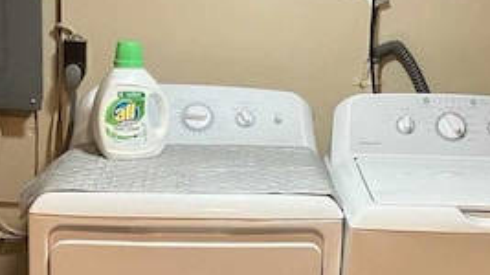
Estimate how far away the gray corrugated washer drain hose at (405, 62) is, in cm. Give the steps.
Edge pixels: (374, 55), (429, 86)
Real size ≈ 17.4 cm
Size in the image = √((429 - 374)² + (86 - 55)²) = 63 px
Focal length ≈ 980 px
Depth = focal length · real size / size in the image = 980 · 17.4 / 63 = 270.7 cm
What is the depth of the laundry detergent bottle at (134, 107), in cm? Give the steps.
Edge pixels: (128, 40), (128, 160)
Real size ≈ 28.1 cm
Size in the image = 160 - 40 = 120 px
Depth = focal length · real size / size in the image = 980 · 28.1 / 120 = 229.5 cm
